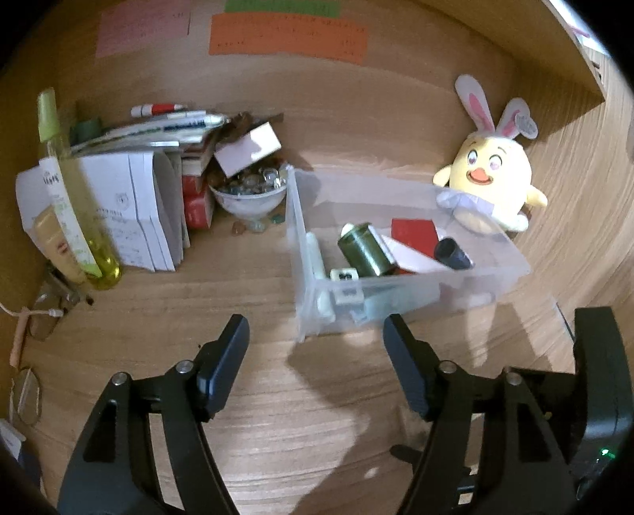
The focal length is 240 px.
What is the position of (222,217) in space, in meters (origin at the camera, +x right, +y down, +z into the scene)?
(-0.127, -0.052, 0.309)

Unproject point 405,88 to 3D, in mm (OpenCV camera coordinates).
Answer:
(137, -257, 292)

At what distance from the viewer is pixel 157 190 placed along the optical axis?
0.168 meters

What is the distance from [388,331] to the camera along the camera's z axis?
0.107 m

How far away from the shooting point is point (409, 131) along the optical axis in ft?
1.135

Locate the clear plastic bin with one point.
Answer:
(300, 254)

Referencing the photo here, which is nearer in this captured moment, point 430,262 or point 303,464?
point 303,464

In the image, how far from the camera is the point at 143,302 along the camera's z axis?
0.198 meters

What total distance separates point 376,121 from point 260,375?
366 millimetres

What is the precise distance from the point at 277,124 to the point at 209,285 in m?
0.232

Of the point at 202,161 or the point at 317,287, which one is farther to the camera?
the point at 202,161

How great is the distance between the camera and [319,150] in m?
0.345

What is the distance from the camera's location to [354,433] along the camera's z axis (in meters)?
0.145

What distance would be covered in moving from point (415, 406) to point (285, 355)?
0.140m

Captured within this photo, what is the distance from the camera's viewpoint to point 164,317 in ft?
0.633

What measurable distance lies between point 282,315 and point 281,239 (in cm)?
10.6

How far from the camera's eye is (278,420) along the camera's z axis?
147mm

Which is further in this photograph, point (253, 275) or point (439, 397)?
point (253, 275)
